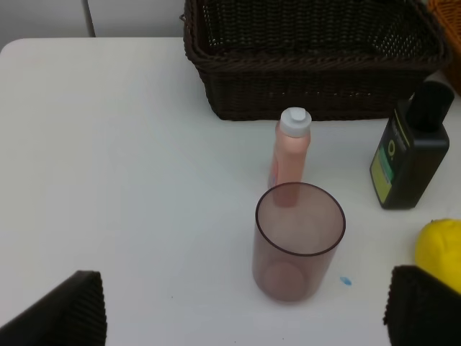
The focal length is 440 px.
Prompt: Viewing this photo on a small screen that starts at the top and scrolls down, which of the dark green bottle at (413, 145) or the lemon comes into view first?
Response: the dark green bottle

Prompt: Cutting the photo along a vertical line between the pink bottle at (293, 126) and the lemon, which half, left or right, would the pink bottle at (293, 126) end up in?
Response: left

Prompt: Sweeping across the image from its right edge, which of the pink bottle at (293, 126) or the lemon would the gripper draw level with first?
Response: the lemon

